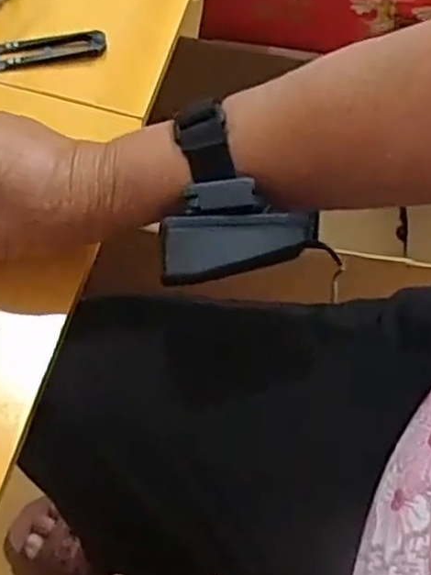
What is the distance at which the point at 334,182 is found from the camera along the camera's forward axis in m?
0.348

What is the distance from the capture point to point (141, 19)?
753 mm

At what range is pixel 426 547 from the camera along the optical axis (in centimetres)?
30.3

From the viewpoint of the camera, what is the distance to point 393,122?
0.326 meters

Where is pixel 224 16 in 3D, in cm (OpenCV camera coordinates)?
(1.1, -33.4, 87.1)

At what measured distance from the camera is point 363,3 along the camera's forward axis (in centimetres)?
84.1

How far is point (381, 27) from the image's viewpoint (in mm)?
873

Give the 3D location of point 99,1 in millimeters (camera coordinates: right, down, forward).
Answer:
(-122, -301, 731)

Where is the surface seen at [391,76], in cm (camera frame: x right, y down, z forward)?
(7.7, -9.3, 31.9)

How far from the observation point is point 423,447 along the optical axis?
336 millimetres

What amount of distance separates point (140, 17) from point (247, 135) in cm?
47.7

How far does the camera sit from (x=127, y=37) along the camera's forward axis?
2.482ft

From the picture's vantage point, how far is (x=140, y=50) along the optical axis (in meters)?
0.769
